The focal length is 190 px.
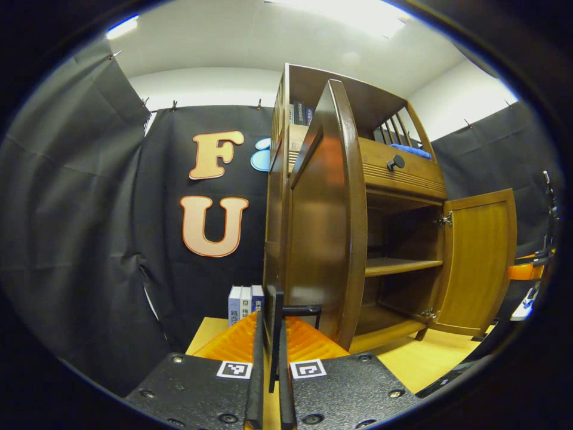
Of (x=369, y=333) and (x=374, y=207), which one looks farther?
(x=374, y=207)

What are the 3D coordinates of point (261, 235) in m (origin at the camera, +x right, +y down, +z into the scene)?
(-0.111, 0.103, 0.851)

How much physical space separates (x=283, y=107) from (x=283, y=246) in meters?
0.411

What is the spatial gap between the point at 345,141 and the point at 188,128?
1096mm

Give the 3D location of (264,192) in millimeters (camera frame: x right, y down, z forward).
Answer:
(-102, -121, 871)

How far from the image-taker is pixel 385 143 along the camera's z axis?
81.7 cm

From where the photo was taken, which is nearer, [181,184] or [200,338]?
[200,338]

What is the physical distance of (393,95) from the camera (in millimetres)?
588

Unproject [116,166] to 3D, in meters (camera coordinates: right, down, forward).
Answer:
(-0.765, -0.260, 0.585)

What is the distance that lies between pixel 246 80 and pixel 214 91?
0.272 metres

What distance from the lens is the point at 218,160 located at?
878 mm

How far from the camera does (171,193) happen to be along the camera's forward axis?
2.755 ft

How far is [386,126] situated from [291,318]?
101.8 centimetres

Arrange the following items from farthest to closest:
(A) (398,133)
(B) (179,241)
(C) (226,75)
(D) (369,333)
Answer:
(C) (226,75) → (B) (179,241) → (A) (398,133) → (D) (369,333)

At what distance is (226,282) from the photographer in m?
0.833

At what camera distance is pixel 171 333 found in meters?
0.713

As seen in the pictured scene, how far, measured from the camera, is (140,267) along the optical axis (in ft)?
2.286

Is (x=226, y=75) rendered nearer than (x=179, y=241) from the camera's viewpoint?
No

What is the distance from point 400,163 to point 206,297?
3.344 ft

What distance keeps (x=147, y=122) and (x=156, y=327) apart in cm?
136.5

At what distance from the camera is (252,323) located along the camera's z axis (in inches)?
4.29

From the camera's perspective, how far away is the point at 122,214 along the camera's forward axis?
0.639 meters

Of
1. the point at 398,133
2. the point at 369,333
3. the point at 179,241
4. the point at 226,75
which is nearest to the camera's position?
the point at 369,333
